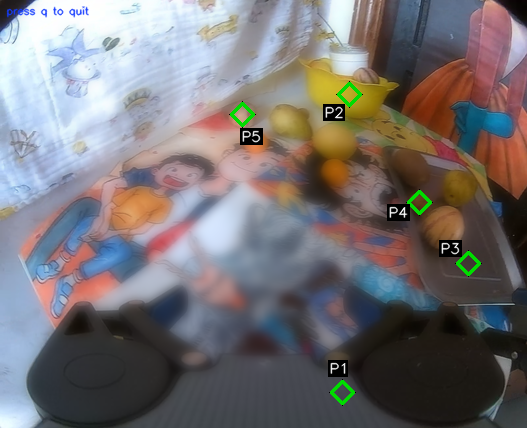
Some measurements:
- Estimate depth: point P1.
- 46 millimeters.
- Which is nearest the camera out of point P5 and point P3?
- Point P3.
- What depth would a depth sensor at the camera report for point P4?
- 271 millimeters.
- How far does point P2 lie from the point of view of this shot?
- 395 millimeters.
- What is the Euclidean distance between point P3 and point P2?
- 357 millimeters.
